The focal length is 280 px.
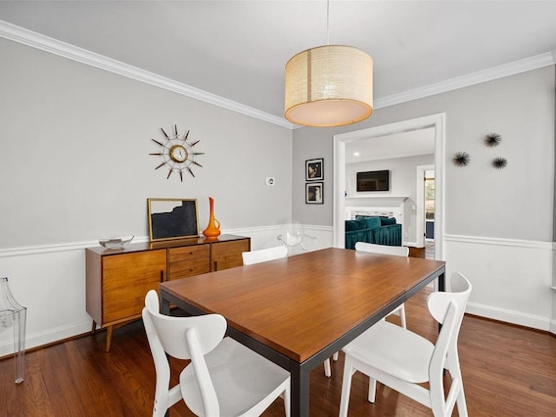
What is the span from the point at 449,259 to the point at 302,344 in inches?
112

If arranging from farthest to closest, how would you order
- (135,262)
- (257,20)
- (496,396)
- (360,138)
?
(360,138), (135,262), (257,20), (496,396)

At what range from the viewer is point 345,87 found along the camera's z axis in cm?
142

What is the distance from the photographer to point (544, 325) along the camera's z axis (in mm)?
2453

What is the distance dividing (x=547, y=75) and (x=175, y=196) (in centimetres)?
383

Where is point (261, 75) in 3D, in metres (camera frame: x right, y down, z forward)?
(-0.16, -1.38, 2.89)

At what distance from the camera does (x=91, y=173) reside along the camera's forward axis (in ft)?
8.47

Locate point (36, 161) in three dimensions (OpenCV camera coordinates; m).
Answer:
(-1.95, -0.39, 2.33)

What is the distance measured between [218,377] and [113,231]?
2085 millimetres

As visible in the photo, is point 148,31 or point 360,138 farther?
point 360,138

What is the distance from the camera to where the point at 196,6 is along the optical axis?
1911mm

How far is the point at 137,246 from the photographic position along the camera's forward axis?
2.60 meters

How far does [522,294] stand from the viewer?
258 cm

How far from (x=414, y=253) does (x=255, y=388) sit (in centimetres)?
625

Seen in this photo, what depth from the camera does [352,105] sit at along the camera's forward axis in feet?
5.49

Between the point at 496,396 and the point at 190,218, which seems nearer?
the point at 496,396

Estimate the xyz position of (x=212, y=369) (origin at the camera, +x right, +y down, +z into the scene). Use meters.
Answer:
(-0.28, 0.70, 1.22)

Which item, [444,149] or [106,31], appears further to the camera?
[444,149]

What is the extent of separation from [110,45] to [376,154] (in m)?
6.29

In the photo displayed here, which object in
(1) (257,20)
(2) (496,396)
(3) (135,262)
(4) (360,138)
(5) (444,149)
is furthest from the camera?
(4) (360,138)

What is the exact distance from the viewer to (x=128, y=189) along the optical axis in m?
2.80

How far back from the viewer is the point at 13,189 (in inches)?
87.9

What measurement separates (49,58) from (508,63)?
411 cm
